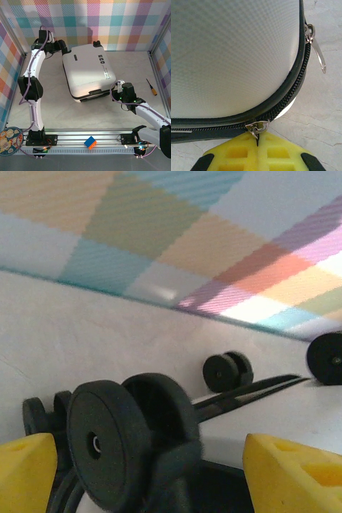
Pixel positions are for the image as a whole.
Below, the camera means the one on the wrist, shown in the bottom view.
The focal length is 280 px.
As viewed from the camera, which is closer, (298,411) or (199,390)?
(298,411)

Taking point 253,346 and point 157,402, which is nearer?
point 157,402

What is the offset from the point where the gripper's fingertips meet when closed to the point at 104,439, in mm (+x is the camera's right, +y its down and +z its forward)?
(-21, 6, 25)

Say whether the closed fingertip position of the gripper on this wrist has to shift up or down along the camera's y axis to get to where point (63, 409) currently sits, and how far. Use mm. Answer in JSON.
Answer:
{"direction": "down", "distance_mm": 27}

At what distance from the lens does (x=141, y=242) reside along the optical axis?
28.3cm

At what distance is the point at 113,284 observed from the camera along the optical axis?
0.357 meters

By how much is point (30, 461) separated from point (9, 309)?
0.261m

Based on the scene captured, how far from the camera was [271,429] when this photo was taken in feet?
0.586

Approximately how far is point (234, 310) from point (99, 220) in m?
0.277

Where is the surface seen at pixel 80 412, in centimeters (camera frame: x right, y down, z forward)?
(-4.4, 3.4, 13.2)

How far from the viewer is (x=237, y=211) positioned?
0.254 m

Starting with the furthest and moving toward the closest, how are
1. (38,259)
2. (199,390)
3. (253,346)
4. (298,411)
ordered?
(253,346), (199,390), (38,259), (298,411)

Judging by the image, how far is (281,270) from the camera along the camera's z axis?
35.7cm

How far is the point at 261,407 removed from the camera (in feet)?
0.767

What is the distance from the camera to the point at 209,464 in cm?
14.9

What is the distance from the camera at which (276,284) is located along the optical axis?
1.283 ft

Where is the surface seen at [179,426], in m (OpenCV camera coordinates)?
(0.003, 0.037, 0.123)

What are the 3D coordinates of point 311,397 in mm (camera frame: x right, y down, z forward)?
(115, 46, 239)

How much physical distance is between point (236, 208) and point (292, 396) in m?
0.173

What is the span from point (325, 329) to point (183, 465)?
0.570 m

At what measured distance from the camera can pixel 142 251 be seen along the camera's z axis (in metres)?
0.299

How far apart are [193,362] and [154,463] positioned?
1.032 feet

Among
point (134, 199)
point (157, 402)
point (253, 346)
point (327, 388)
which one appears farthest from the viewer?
point (253, 346)

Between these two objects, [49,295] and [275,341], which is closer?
[49,295]

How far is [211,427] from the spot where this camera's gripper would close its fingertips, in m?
0.110

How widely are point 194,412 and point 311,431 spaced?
3.38 inches

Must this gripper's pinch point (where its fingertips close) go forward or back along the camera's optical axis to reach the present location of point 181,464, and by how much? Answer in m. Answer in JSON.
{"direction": "forward", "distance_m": 0.021}
